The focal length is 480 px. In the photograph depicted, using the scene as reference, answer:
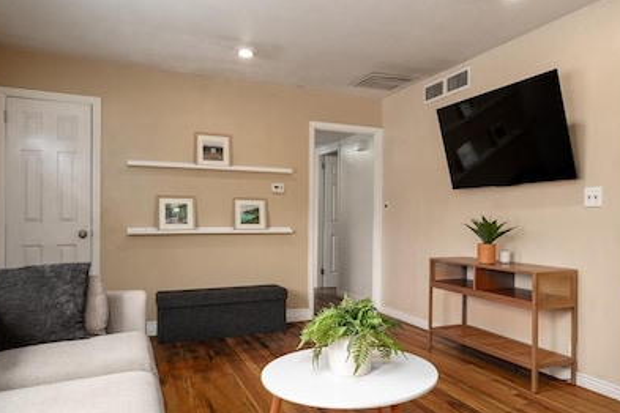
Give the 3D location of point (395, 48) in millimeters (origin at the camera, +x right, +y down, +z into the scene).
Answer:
(671, -1222, 3663)

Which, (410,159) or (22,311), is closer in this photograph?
(22,311)

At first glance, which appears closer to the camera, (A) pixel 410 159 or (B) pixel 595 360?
(B) pixel 595 360

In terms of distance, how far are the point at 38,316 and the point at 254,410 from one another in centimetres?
115

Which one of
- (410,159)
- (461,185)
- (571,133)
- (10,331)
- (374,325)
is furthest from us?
(410,159)

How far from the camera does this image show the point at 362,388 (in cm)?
164

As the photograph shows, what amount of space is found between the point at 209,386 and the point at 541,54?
10.1 feet

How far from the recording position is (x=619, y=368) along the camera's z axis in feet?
8.37

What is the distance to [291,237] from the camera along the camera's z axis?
15.9 ft

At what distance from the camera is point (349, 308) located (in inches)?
72.7

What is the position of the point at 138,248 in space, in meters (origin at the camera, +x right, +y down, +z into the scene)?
(-1.49, 0.37, 4.38)

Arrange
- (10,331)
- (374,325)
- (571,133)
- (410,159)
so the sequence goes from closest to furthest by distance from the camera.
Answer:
(374,325) → (10,331) → (571,133) → (410,159)

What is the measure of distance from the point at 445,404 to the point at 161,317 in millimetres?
2496

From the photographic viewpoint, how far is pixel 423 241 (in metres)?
4.39

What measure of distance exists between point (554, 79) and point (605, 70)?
0.95ft

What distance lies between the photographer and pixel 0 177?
4004 millimetres

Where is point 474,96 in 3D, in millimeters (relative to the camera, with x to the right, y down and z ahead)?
(1283, -850, 3606)

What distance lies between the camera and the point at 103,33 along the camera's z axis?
3.65m

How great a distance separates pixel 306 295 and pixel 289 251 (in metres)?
0.49

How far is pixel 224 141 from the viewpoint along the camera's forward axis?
4.63 m

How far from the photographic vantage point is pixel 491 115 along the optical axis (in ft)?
10.8

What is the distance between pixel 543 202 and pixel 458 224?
3.00 feet
